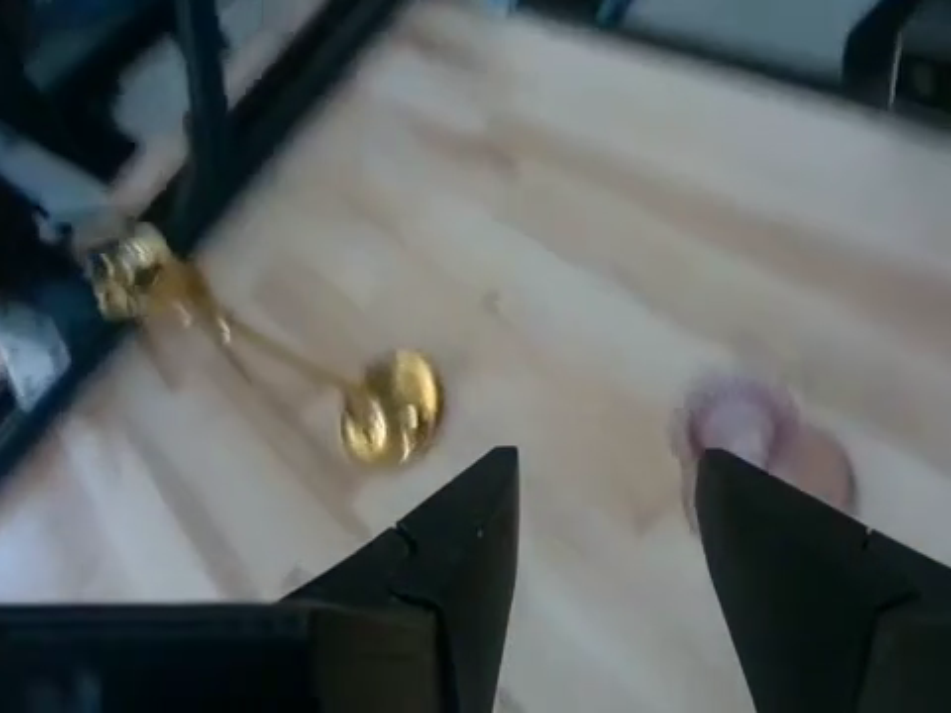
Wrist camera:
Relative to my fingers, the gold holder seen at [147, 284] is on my left.
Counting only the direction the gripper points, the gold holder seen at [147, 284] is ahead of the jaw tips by 0.132 m.
